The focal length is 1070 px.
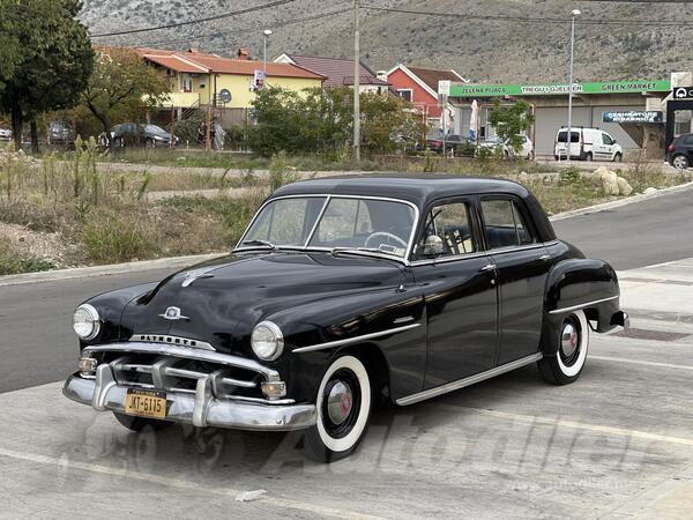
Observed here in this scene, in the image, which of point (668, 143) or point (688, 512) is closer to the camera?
point (688, 512)

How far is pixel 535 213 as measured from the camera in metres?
8.44

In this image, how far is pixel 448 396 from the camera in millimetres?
7973

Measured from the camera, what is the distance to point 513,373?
8797 mm

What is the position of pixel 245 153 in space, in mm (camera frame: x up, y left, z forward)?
(4380, 4143, 43906)

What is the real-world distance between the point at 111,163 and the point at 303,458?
29.4 m

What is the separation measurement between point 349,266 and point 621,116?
194ft

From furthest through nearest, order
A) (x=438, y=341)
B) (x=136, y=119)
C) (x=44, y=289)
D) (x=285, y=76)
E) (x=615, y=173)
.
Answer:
(x=285, y=76), (x=136, y=119), (x=615, y=173), (x=44, y=289), (x=438, y=341)

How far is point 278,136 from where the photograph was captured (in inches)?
1586

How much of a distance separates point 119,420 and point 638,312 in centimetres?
713

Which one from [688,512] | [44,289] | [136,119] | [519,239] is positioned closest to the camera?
[688,512]

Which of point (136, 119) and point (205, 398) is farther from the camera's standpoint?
point (136, 119)

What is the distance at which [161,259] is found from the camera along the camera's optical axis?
16.6m

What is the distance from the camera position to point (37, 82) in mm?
44531

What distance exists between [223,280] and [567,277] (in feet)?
9.91

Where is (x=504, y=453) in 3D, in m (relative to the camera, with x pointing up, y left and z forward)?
(-1.18, -0.96, 6.51)

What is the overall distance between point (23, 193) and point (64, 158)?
54.8 inches

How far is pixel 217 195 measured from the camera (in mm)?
20844

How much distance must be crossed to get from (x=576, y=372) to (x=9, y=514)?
186 inches

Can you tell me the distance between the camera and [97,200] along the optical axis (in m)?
17.7

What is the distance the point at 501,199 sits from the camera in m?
8.09

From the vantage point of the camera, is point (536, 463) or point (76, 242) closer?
point (536, 463)

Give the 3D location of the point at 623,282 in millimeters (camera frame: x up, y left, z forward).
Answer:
(-309, -3796, 14695)
